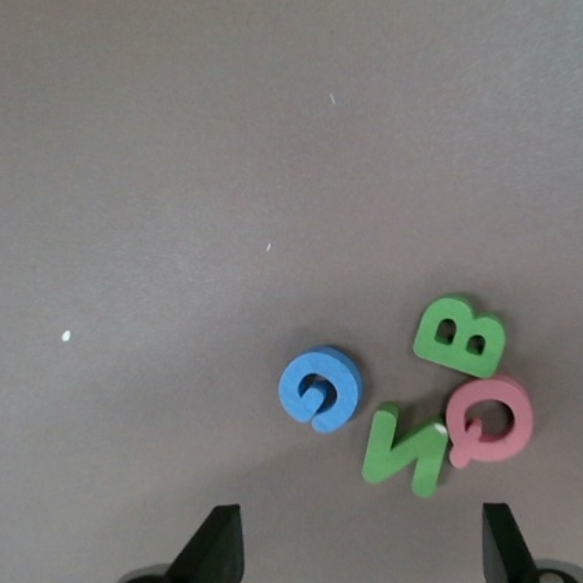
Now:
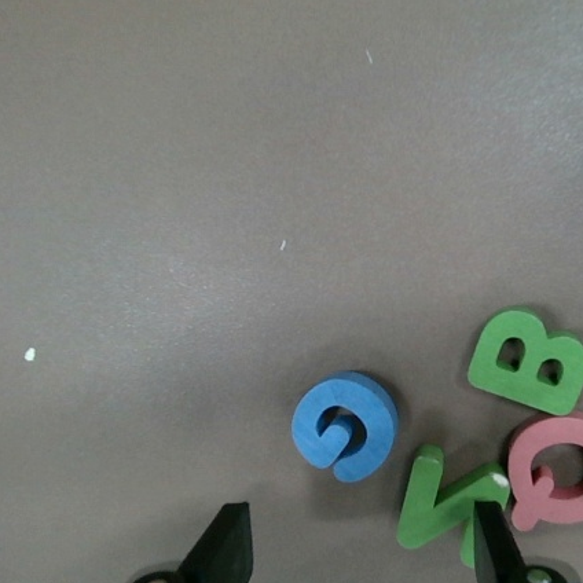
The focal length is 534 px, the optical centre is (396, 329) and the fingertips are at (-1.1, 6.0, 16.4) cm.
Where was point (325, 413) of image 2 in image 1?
[305, 379]
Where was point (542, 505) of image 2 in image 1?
[473, 447]
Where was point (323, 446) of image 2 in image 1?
[304, 405]
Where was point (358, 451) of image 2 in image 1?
[330, 408]
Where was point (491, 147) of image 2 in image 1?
[429, 170]
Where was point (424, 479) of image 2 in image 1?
[382, 429]
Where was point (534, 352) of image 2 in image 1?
[463, 330]
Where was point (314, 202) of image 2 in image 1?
[292, 213]
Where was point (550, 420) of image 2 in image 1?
[477, 381]
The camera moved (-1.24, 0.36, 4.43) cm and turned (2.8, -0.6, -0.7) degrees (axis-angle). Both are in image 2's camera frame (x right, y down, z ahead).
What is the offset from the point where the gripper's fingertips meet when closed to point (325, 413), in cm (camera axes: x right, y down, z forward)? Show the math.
In image 1: (305, 379)
Lens distortion: small
Without the rotation = (305, 379) rotated by (-2.8, 0.6, 0.7) degrees = (309, 404)
Parallax in x = 309 - 325 = -16 px
Pixels from centre = 309 - 396 = -87 px
Depth = (focal length * move right - pixels from centre * move ahead) / parallax = (534 * (-1.24) - (-87) * 4.43) / (-16) = (-662.16 - (-385.41)) / (-16) = -276.75 / (-16) = 17.3 cm
Right of the camera = (x - centre x) * depth / focal length = (325 - 396) * 17.3 / 534 = -2.3 cm
Down from the camera = (y - centre y) * depth / focal length = (413 - 329) * 17.3 / 534 = 2.7 cm
From the fingertips = (right, down, depth) - fingertips = (-2.3, 2.7, 17.3) - (-1.1, 6.0, 16.4) = (-1.2, -3.3, 0.9) cm
If I closed now, would that point be between the fingertips? no
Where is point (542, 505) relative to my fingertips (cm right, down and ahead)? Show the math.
In image 1: (473, 447)
Lens distortion: small
Without the rotation = (473, 447) rotated by (-2.8, 0.6, 0.7) degrees = (478, 476)
Parallax in x = 478 - 542 = -64 px
Pixels from centre = 478 - 396 = 82 px
Depth = (focal length * move right - pixels from centre * move ahead) / parallax = (534 * (-1.24) - 82 * 4.43) / (-64) = (-662.16 - 363.26) / (-64) = -1025.42 / (-64) = 16.0 cm
Right of the camera = (x - centre x) * depth / focal length = (542 - 396) * 16.0 / 534 = 4.4 cm
Down from the camera = (y - centre y) * depth / focal length = (505 - 329) * 16.0 / 534 = 5.3 cm
From the fingertips = (right, down, depth) - fingertips = (4.4, 5.3, 16.0) - (-1.1, 6.0, 16.4) = (5.5, -0.7, -0.4) cm
If I closed now, would that point be between the fingertips? no
